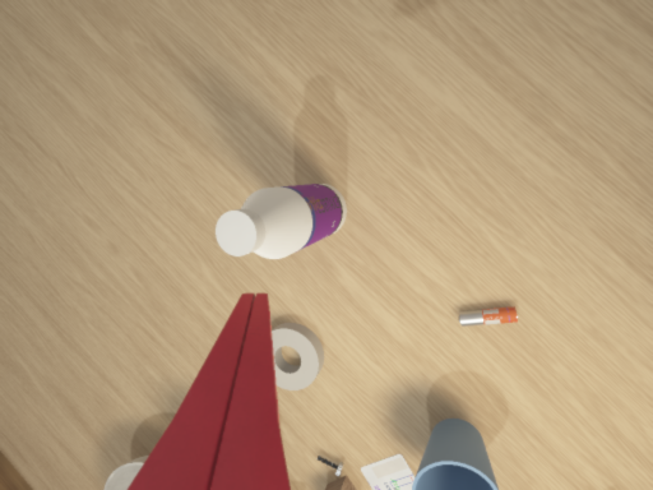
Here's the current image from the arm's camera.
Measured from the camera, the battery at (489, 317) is 37.8 centimeters away.
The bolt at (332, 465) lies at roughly 46.4 centimeters from the camera.
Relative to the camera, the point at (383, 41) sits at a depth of 37.9 centimeters.
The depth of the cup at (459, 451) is 35.7 centimeters.
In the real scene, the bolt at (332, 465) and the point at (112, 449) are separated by 33.8 centimeters, point to point.
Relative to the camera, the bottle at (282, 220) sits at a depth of 28.8 centimeters.
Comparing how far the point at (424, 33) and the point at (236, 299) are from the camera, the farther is the point at (236, 299).
